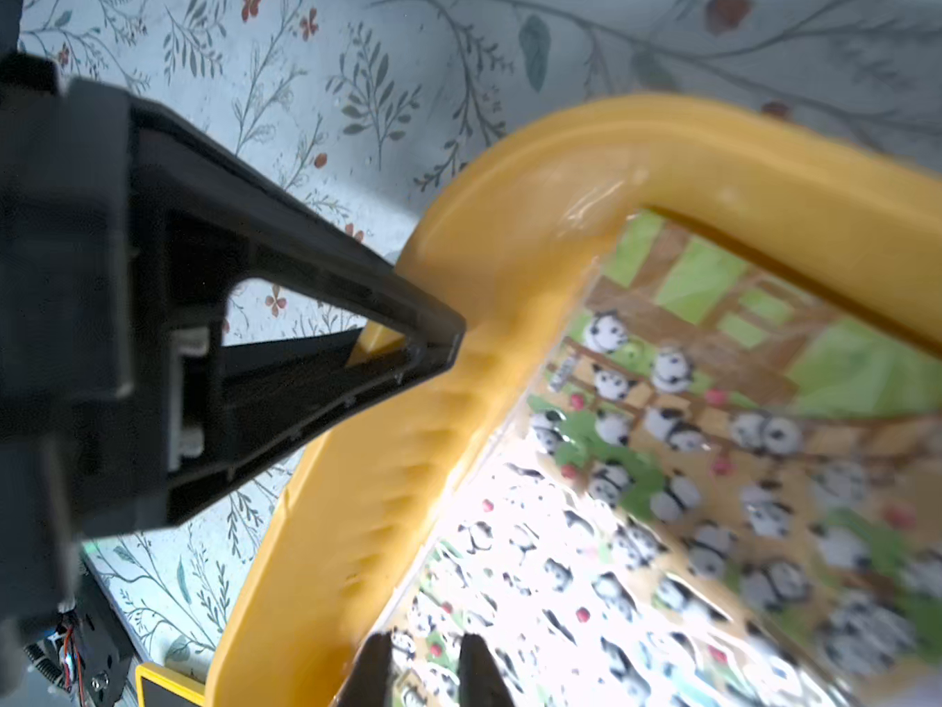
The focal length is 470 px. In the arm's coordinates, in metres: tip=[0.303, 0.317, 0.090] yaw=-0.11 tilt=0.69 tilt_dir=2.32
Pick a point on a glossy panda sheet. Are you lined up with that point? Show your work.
Glossy panda sheet: pixel (757, 508)
Spot straight below the gripper: (526, 570)
Error right in the image ~ 0.056 m
Error up in the image ~ 0.026 m
Image right, in the arm's axes = (cos(yaw), sin(yaw)) = (cos(-0.11), sin(-0.11)) = (0.994, -0.110)
Image up, in the arm's axes = (-sin(yaw), cos(yaw)) = (0.110, 0.994)
Move = error right * image right + error up * image up = 0.056 * (0.994, -0.110) + 0.026 * (0.110, 0.994) = (0.059, 0.020) m
Goal = tip + move = (0.303, 0.317) + (0.059, 0.020) = (0.362, 0.337) m
Distance to move = sqrt(0.059**2 + 0.020**2) = 0.062 m
Lined up (within 0.02 m)? 0.062 >= 0.02, so no
